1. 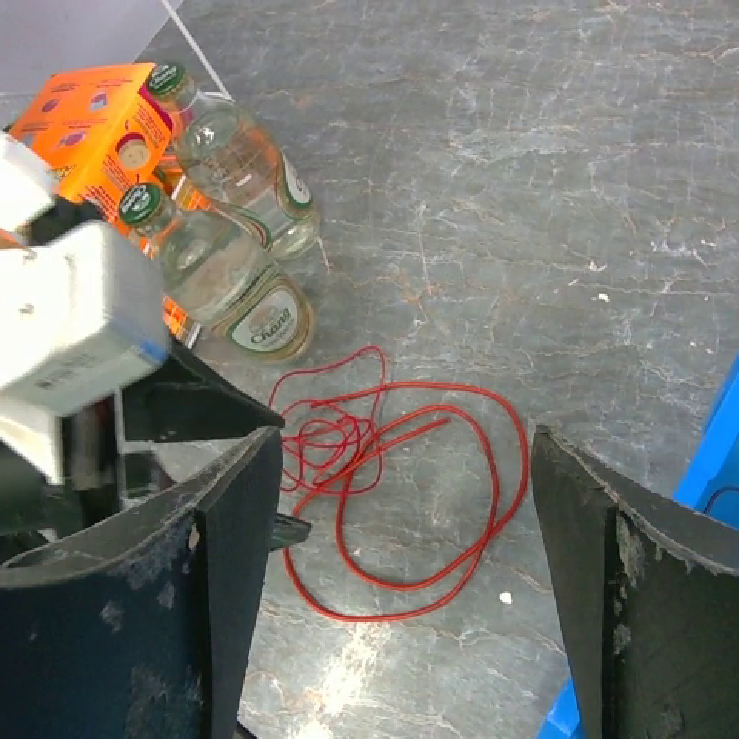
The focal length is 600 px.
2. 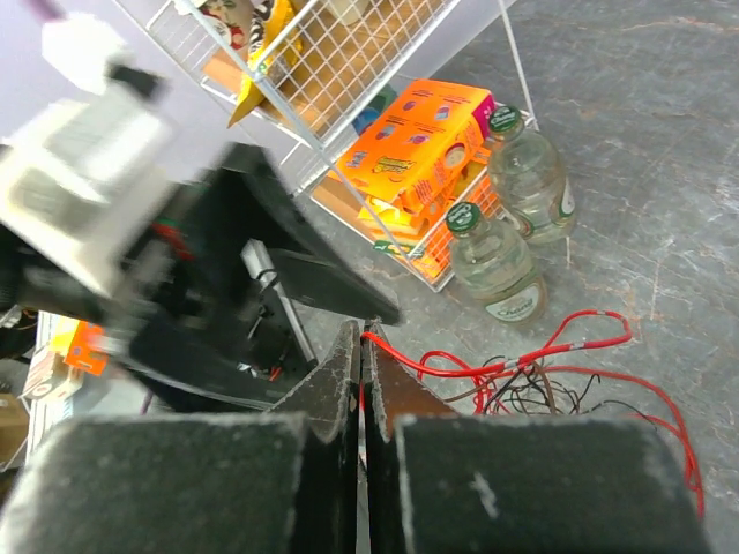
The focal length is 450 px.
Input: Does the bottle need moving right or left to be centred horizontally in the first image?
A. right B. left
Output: A
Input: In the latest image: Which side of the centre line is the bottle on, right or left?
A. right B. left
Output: A
